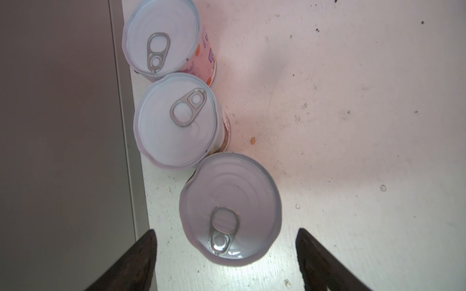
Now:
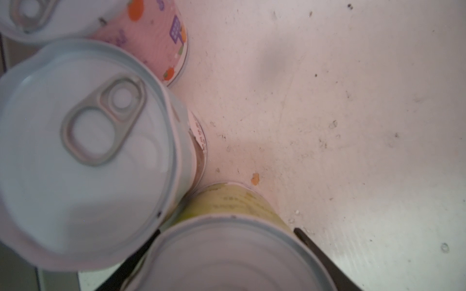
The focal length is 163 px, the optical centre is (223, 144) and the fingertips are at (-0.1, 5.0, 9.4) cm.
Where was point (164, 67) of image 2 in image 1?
[207, 77]
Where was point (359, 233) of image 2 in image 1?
[321, 177]
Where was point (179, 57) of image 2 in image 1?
[213, 70]
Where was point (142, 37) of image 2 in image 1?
[199, 63]
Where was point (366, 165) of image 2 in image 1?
[327, 132]
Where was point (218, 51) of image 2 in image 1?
[231, 63]
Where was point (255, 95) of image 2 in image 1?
[254, 88]
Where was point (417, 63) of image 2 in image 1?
[364, 64]
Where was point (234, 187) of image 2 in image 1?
[239, 145]
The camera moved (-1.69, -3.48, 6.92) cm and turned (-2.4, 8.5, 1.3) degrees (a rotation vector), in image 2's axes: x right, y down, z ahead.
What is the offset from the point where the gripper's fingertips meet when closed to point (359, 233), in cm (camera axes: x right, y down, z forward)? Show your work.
Same point in image 1: (321, 177)
Lens distortion: small
Corrected for the turn = (321, 177) rotated by (2.4, -8.5, -1.3) degrees = (291, 166)
Parallax in x = 291 - 359 = -68 px
Pixels from centre = 291 - 223 = 68 px
Depth = (focal length * move right - pixels from centre * move ahead) / parallax = (163 * (-1.69) - 68 * 6.92) / (-68) = (-275.47 - 470.56) / (-68) = -746.03 / (-68) = 11.0 cm
Right of the camera ≈ 9.2 cm
Down from the camera ≈ 5.6 cm
From the fingertips = (right, down, depth) - fingertips = (9.2, 5.6, 11.0) - (-0.1, 5.0, 9.4) = (9.3, 0.6, 1.6) cm
Between the fingers? no
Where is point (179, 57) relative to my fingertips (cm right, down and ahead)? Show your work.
Same point in image 1: (213, 70)
Lens distortion: small
Corrected for the turn = (213, 70) rotated by (2.4, -8.5, -1.3) degrees = (186, 60)
Parallax in x = 186 - 179 = 7 px, too small to triangulate
Depth ≈ 11.1 cm
Right of the camera ≈ -3.0 cm
Down from the camera ≈ -5.6 cm
From the fingertips = (right, down, depth) - fingertips = (-3.0, -5.6, 11.1) - (-0.1, 5.0, 9.4) = (-2.9, -10.6, 1.7) cm
Between the fingers? no
